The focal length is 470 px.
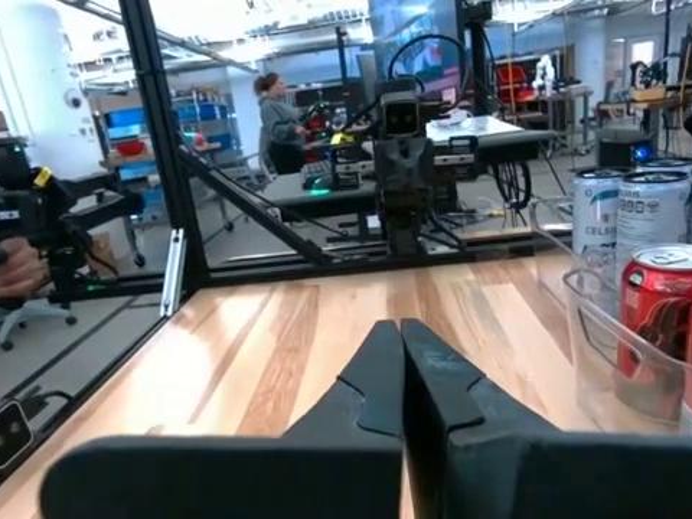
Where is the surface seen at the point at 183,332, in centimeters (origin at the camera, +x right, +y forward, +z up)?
(-22.0, 63.6, -9.9)

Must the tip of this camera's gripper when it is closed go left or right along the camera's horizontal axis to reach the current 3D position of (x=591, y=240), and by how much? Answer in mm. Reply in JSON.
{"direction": "right", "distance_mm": 245}

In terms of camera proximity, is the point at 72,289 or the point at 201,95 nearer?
the point at 72,289

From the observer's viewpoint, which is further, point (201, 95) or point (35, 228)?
point (201, 95)

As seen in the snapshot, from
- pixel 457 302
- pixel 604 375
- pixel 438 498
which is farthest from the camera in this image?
pixel 457 302

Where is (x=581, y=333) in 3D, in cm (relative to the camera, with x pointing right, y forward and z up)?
(18.1, 35.5, -5.7)

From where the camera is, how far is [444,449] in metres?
0.066

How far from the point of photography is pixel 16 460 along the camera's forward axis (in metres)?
0.397

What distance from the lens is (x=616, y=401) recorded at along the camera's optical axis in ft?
1.181

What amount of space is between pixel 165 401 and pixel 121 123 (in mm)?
4568

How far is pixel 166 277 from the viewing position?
73.8cm

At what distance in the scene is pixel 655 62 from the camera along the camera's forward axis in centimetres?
441.3

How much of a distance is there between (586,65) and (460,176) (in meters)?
5.030

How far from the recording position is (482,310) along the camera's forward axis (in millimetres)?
578

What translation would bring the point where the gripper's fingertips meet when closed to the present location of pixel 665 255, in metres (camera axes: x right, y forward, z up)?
(0.216, 0.220, 0.022)

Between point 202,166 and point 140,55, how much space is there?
0.183 metres

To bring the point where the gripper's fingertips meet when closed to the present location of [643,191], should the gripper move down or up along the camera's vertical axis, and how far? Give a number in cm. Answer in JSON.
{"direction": "up", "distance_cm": 8.1}

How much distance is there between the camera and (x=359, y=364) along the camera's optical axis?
0.265ft

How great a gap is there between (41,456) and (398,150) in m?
0.481

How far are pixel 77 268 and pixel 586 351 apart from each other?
2.601 feet

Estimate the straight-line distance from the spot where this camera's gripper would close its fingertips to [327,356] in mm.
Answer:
422

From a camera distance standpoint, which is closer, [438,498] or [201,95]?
[438,498]

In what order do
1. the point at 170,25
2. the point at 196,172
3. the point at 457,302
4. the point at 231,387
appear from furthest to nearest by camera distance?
the point at 170,25
the point at 196,172
the point at 457,302
the point at 231,387

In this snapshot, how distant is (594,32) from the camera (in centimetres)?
458.4

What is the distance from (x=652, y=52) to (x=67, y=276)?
18.232ft

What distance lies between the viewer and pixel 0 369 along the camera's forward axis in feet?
7.214

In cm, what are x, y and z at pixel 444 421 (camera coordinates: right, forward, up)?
(1.4, 6.5, -2.3)
